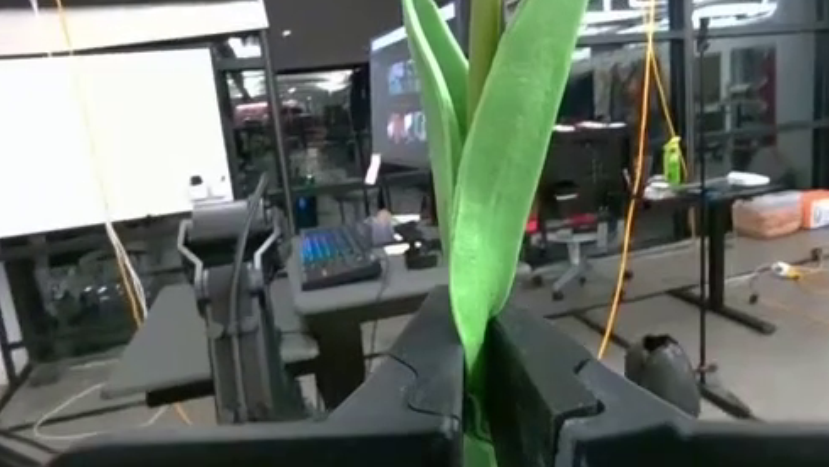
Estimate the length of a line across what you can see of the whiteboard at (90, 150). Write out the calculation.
True size ≈ 86.3 cm
Opposite edges: (79, 56), (100, 224)
Size in pixels = √((100 − 79)² + (224 − 56)²) = 169 px
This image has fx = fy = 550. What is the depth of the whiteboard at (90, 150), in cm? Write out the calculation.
Distance = focal length × true size ÷ size in pixels = 550 × 86.3 ÷ 169 = 280.9 cm
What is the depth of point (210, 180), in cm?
303.3
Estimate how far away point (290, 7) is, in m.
3.341
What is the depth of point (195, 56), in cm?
293.4
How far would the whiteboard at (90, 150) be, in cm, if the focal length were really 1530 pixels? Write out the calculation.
Distance = focal length × true size ÷ size in pixels = 1530 × 86.3 ÷ 169 = 781.3 cm
